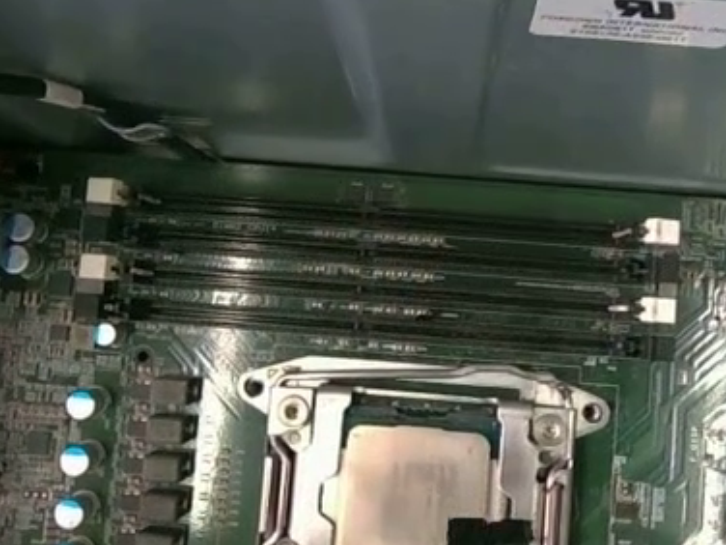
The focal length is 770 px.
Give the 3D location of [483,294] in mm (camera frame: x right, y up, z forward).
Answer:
(34, -6, 211)

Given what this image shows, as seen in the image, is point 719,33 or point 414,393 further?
point 414,393

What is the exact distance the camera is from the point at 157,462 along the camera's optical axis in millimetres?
212

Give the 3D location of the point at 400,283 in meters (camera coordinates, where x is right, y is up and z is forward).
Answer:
(0.011, -0.003, 0.213)

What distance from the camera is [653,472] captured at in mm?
205

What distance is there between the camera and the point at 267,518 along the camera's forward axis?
21.1 centimetres

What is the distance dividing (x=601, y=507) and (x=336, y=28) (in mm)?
150

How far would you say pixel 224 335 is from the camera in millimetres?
219

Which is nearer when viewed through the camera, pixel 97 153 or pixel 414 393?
pixel 414 393

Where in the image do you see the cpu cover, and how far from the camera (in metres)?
(553,455), 0.204 metres

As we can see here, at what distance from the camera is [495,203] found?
0.213m

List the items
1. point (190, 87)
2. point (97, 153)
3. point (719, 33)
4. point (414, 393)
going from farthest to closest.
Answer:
point (97, 153) → point (414, 393) → point (190, 87) → point (719, 33)

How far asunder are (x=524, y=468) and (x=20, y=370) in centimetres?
14.2

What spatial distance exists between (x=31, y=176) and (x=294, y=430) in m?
0.105

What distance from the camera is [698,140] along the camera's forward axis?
16.3 cm

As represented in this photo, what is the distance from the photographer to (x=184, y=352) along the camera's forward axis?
8.64 inches

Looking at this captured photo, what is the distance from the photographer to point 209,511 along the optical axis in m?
0.216

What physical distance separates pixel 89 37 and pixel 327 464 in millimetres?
120
